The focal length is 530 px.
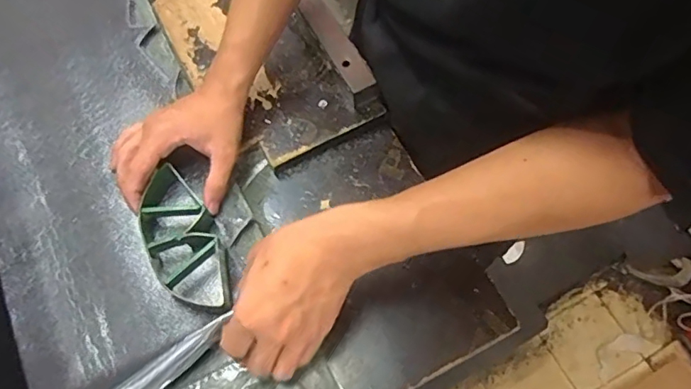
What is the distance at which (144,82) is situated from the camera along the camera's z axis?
580mm

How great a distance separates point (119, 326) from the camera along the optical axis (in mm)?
469

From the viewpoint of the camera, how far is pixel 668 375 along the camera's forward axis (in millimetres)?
1407

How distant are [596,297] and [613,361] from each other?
0.590 feet

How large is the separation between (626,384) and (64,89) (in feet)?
4.80

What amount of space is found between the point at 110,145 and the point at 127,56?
0.365 feet

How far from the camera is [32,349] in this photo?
465mm

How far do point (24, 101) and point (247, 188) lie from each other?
26.8cm

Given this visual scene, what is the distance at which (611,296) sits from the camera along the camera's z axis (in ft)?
4.94

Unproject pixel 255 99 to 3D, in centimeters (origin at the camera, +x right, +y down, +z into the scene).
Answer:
(-9.7, -10.2, 57.0)

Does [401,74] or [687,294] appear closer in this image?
[401,74]

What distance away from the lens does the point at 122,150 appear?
0.52 meters

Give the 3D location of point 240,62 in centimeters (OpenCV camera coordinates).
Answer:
(-10.1, -12.7, 50.8)

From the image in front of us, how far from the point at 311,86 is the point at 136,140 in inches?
7.47

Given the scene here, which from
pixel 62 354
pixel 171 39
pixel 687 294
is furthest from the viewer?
pixel 687 294

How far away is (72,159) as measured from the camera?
0.54 meters

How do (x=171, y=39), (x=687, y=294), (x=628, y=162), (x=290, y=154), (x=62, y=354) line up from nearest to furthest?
(x=628, y=162) → (x=62, y=354) → (x=290, y=154) → (x=171, y=39) → (x=687, y=294)

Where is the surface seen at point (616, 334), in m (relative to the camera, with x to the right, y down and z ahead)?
(0.749, 0.388, 1.459)

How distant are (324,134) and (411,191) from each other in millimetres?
175

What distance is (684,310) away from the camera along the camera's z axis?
1.41m

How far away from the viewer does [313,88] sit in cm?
57.5

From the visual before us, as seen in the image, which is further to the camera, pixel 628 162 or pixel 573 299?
pixel 573 299

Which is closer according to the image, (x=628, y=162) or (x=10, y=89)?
(x=628, y=162)
